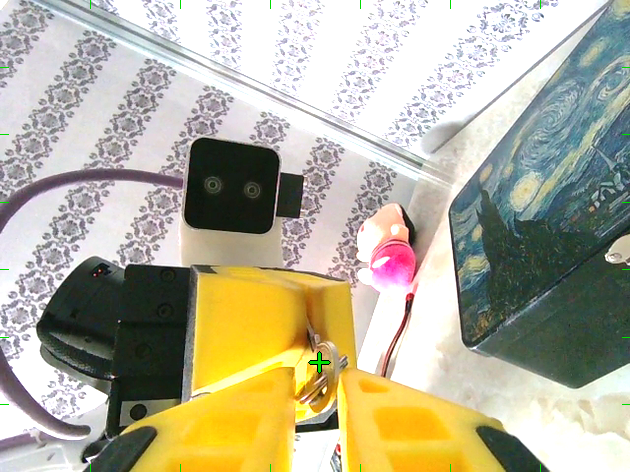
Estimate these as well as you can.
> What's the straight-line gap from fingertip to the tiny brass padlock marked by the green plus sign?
0.6 cm
